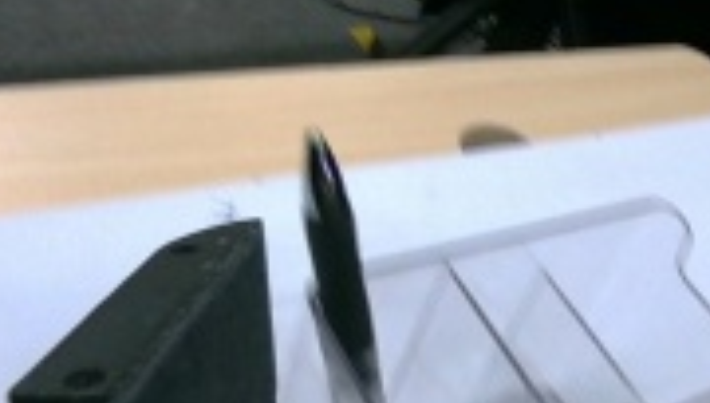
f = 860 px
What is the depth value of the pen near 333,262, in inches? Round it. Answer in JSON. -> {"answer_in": 8}
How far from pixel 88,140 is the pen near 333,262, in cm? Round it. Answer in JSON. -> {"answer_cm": 24}
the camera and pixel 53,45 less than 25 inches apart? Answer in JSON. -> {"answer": false}
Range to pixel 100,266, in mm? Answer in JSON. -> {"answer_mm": 326}
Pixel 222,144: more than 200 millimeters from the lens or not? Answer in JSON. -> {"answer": true}
